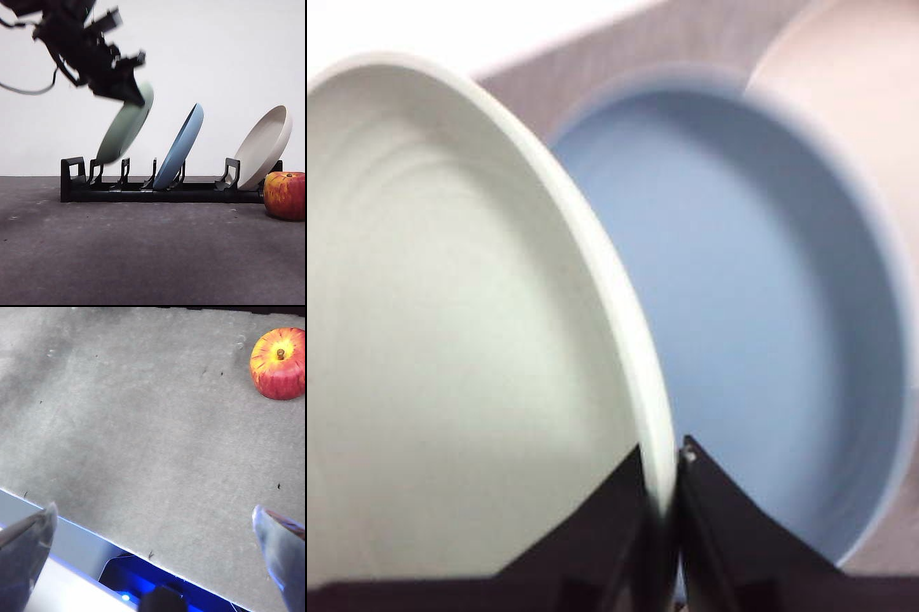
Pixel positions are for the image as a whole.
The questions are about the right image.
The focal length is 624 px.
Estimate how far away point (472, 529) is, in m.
0.18
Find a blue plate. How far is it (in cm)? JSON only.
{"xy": [767, 316], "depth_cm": 23.3}
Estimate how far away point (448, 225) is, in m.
0.17
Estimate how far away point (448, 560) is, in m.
0.18
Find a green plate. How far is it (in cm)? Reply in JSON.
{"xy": [423, 331], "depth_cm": 18.2}
